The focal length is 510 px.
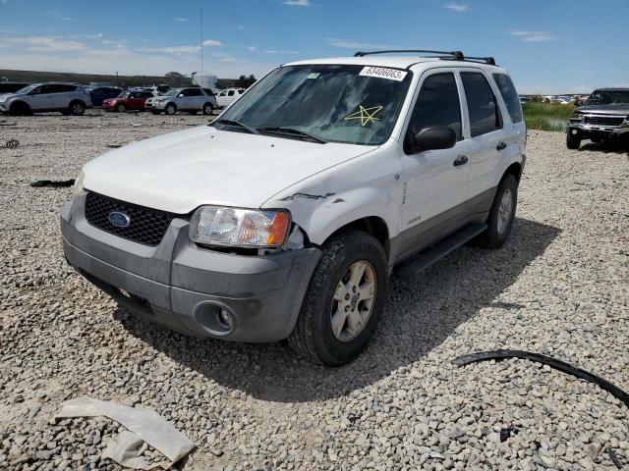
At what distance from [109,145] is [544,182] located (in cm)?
1043

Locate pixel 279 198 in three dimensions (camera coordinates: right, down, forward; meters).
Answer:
(-0.18, -0.19, 2.60)

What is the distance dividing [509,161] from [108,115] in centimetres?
2545

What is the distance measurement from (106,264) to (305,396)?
1.36 m

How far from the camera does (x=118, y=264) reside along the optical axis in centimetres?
280

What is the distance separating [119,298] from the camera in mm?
2969

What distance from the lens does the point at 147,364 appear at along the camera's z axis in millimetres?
3152

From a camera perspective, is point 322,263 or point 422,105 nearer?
point 322,263

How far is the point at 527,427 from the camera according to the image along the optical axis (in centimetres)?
273

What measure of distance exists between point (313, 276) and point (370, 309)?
69 cm

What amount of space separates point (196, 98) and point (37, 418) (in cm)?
2773

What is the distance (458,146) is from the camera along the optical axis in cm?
413

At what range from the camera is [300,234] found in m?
2.68

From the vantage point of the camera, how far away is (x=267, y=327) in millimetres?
2656

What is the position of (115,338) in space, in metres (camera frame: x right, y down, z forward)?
(-1.33, 0.69, 3.43)

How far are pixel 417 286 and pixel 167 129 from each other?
639 inches

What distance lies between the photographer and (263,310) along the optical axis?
8.48 ft

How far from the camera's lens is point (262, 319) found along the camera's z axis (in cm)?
261

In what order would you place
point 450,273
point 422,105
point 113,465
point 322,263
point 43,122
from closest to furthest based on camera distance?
1. point 113,465
2. point 322,263
3. point 422,105
4. point 450,273
5. point 43,122

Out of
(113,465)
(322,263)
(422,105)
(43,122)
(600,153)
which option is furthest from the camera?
(43,122)

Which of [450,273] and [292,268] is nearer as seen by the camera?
[292,268]

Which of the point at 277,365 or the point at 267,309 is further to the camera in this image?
the point at 277,365

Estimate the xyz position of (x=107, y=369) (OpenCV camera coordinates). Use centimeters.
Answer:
(-125, 81, 308)
